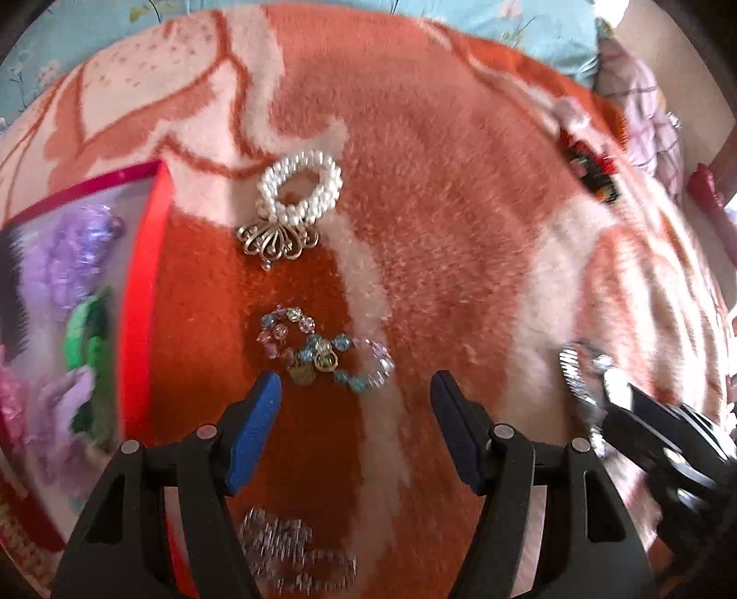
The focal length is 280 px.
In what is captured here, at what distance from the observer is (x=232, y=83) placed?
19.9 centimetres

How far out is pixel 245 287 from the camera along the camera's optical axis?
0.154 metres

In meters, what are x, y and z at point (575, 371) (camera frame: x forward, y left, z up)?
(0.127, -0.130, -0.041)

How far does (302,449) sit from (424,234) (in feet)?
0.445

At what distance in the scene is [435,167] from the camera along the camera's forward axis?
18.4cm

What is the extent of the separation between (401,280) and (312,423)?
0.285 feet

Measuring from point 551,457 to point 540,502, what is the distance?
0.072 meters

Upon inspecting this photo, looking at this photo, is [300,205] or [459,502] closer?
[459,502]

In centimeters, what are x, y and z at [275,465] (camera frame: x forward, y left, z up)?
(11.9, 3.9, -8.0)

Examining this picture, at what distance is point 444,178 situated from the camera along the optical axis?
18.1 cm

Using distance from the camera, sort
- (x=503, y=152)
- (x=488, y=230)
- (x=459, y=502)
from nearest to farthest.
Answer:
(x=459, y=502)
(x=488, y=230)
(x=503, y=152)

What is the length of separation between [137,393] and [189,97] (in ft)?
0.846

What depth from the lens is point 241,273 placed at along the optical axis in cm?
15.7

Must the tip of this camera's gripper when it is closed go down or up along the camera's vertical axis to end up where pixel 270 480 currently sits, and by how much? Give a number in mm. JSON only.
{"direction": "down", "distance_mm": 53}

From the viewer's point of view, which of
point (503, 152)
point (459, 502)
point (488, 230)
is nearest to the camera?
point (459, 502)

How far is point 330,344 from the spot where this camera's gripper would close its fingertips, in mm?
21

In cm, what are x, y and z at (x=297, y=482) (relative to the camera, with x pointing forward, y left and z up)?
(11.5, 2.7, -8.7)

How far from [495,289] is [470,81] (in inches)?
10.81

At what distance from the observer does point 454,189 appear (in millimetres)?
177

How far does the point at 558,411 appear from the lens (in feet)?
0.384

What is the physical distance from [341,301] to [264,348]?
4.8 cm

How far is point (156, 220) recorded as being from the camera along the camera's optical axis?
12.6 centimetres

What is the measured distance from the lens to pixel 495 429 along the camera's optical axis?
73 millimetres

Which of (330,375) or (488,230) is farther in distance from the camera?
(488,230)

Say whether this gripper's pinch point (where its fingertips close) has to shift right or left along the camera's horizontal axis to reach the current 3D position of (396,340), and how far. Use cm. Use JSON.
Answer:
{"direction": "right", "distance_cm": 2.1}

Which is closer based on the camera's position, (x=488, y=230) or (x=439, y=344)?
(x=439, y=344)

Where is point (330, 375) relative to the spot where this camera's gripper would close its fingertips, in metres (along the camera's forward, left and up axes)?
(0.005, 0.011, -0.001)
